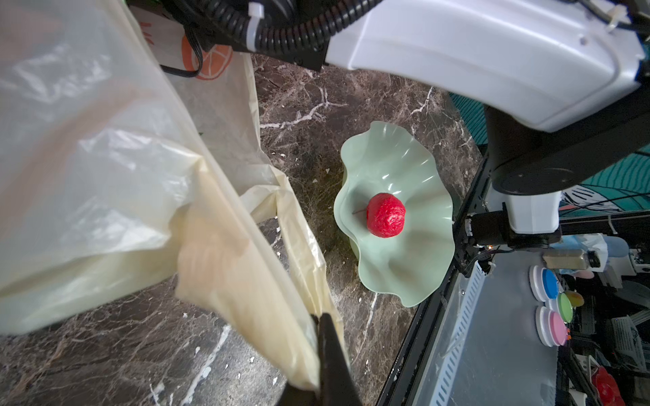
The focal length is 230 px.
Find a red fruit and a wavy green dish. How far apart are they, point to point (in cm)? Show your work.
Red fruit: pixel (384, 210), depth ≈ 29.4 cm
Wavy green dish: pixel (389, 164), depth ≈ 36.0 cm
Offset across the image ≈ 7.0 cm
Depth offset = 36.0 − 29.4 = 6.6 cm
Distance = √(offset across the image² + depth offset²) = √(7.0² + 6.6²) = 9.6 cm
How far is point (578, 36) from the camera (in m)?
0.118
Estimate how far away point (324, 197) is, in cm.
31.3
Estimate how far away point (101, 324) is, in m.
0.177
